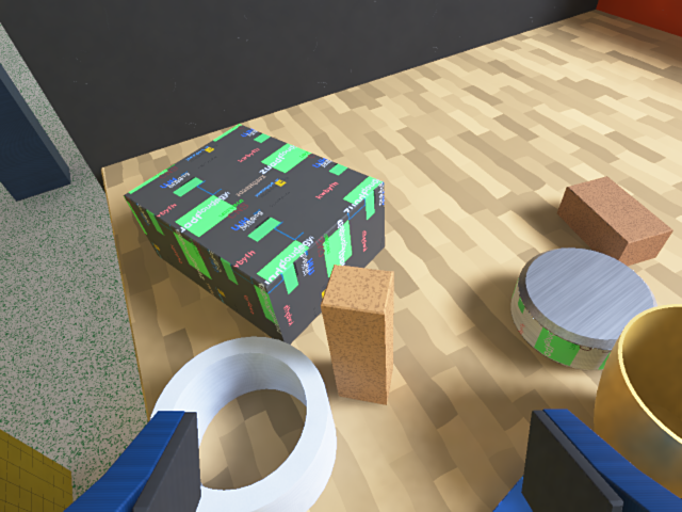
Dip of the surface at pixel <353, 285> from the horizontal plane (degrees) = 0
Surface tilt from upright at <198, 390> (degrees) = 0
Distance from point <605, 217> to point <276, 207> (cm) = 25
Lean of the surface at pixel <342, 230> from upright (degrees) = 0
